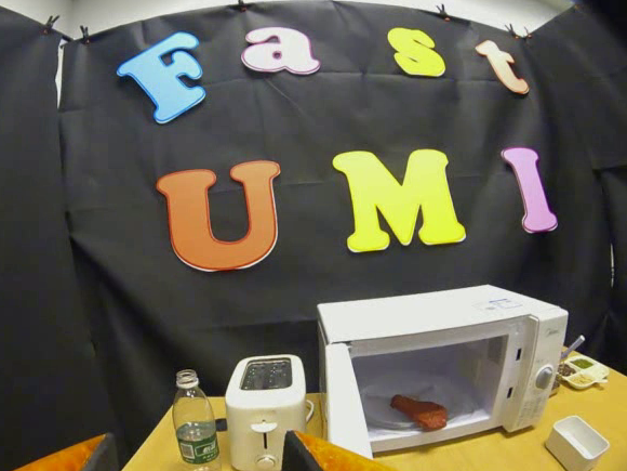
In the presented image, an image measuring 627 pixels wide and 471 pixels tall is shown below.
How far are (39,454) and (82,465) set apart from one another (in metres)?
0.744

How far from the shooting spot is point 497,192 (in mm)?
918

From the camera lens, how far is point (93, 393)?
24.19 inches

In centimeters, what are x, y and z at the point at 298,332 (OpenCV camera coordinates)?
(-2.8, 26.3, 80.2)

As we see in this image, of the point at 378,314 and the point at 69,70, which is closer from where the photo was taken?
the point at 378,314

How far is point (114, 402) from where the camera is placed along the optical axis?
68.0 centimetres

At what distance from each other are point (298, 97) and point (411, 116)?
1.070 ft

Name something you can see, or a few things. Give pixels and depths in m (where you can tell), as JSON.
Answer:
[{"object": "tray", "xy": [576, 444]}, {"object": "microwave oven", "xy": [444, 363], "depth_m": 0.629}, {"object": "toaster", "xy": [265, 410], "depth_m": 0.404}, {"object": "food", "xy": [418, 410], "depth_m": 0.510}, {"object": "bottle", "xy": [196, 427], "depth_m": 0.363}]

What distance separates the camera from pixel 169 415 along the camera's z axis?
22.77 inches

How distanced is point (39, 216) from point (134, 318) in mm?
370

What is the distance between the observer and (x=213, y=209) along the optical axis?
0.809 metres

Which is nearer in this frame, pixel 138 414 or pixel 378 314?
pixel 378 314

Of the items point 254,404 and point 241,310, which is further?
point 241,310

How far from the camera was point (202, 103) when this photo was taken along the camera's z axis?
84.4 cm

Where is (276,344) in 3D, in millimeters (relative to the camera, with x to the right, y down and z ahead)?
(-81, 295, 788)

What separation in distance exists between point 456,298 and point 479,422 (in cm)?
26.4

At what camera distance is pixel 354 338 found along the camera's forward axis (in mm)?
438

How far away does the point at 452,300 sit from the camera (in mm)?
612
